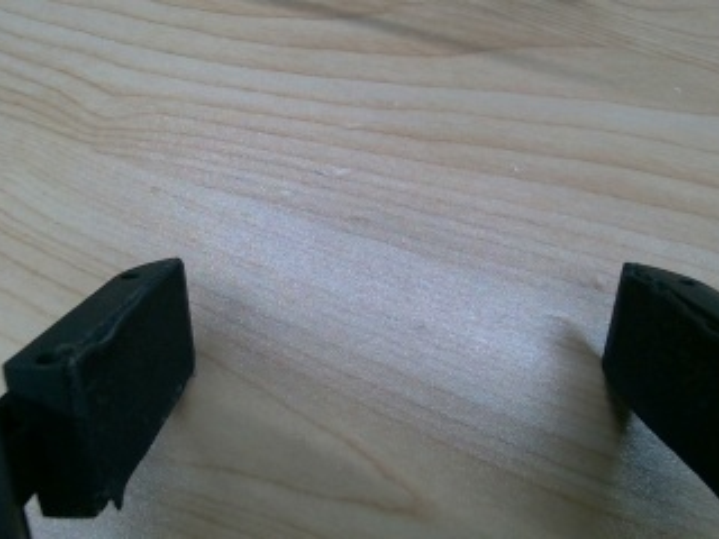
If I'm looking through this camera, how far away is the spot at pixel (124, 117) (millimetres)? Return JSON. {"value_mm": 129}
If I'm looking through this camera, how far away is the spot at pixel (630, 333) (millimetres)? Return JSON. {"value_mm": 82}
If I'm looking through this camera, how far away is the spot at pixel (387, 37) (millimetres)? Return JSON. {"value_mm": 143}
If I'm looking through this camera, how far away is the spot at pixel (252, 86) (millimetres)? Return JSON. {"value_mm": 134}
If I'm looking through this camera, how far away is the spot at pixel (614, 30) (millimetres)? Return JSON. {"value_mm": 145}
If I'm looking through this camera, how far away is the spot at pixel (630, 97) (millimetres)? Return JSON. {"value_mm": 133}
